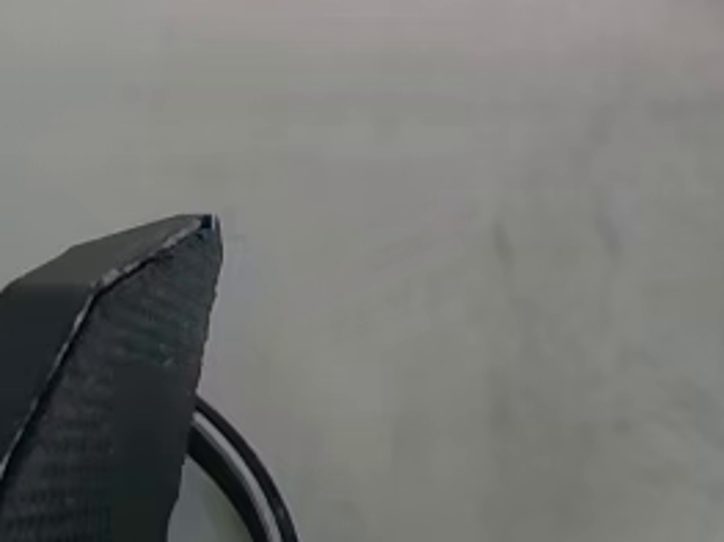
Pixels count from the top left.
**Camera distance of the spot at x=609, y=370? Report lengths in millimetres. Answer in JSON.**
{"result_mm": 199}

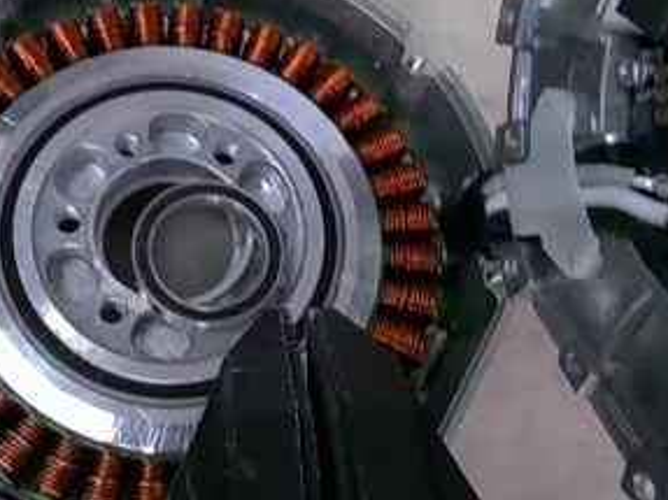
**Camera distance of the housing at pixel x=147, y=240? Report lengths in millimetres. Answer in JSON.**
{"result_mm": 122}

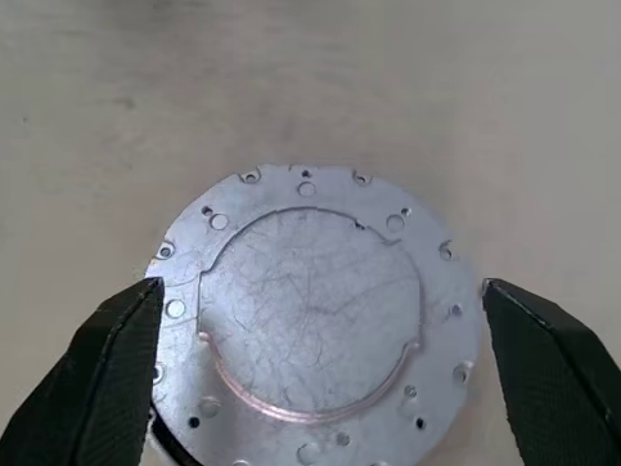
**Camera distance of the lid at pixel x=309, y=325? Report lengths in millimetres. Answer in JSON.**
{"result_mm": 135}

